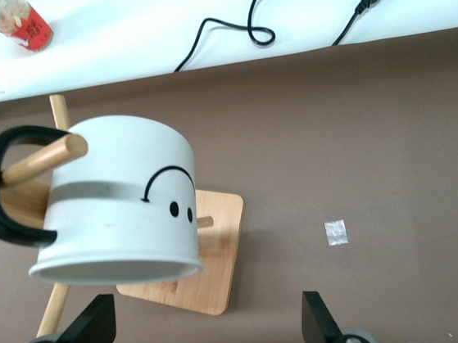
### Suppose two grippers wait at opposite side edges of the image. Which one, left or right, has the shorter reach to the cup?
left

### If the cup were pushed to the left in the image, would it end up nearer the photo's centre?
no

